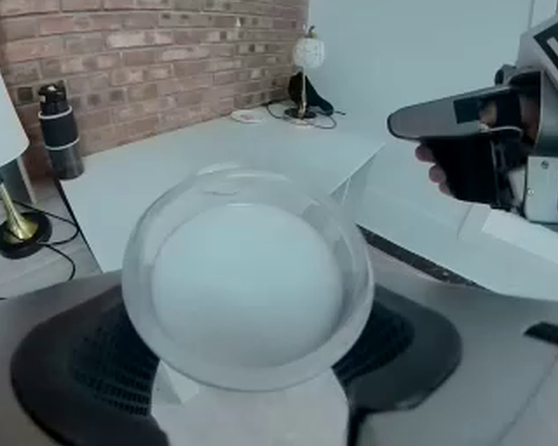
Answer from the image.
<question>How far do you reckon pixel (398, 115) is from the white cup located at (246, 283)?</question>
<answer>22.2 centimeters</answer>
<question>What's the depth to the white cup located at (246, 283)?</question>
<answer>7.5 centimeters</answer>
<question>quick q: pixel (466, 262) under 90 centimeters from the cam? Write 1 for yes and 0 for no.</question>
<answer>0</answer>
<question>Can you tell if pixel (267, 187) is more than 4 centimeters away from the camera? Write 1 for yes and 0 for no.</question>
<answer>1</answer>
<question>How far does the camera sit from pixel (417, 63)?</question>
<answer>99.0 centimeters</answer>
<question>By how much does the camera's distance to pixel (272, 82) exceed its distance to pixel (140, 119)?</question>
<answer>43.0 centimeters</answer>
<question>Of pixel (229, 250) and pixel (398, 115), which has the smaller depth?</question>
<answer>pixel (229, 250)</answer>
